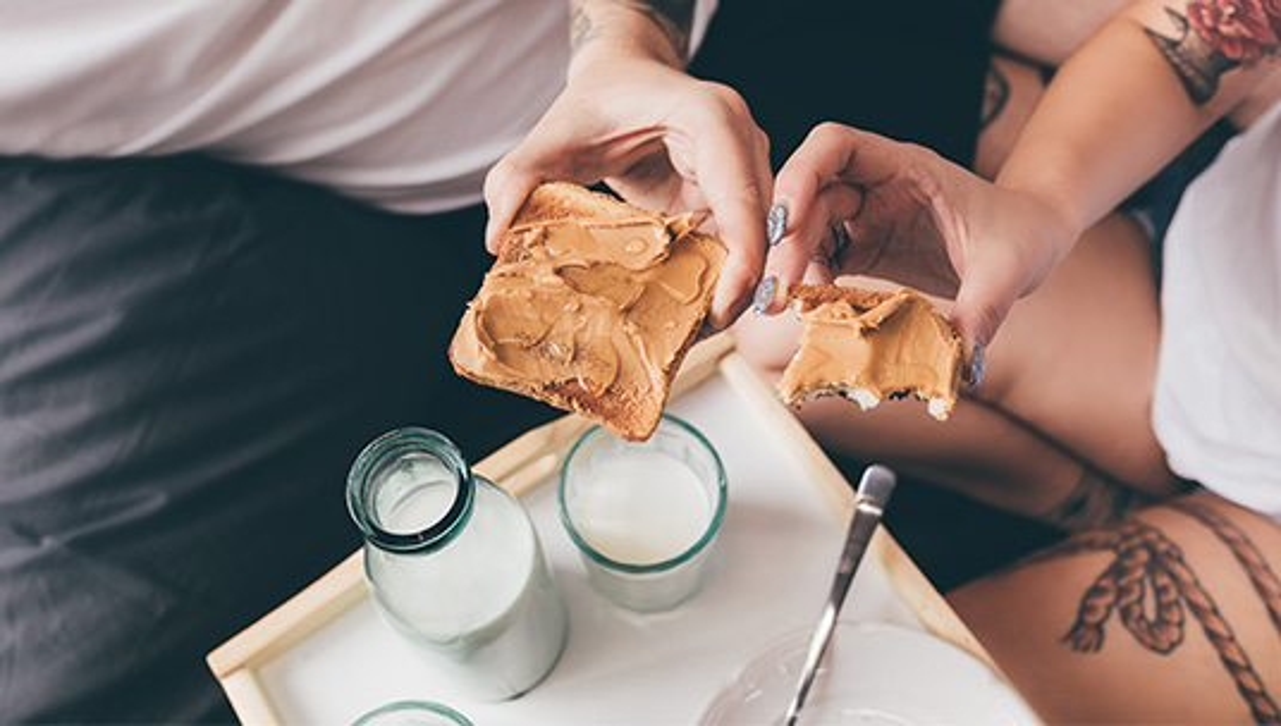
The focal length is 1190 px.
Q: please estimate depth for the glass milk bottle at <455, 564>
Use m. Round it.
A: 0.57 m
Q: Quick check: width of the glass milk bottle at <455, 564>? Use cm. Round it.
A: 8 cm
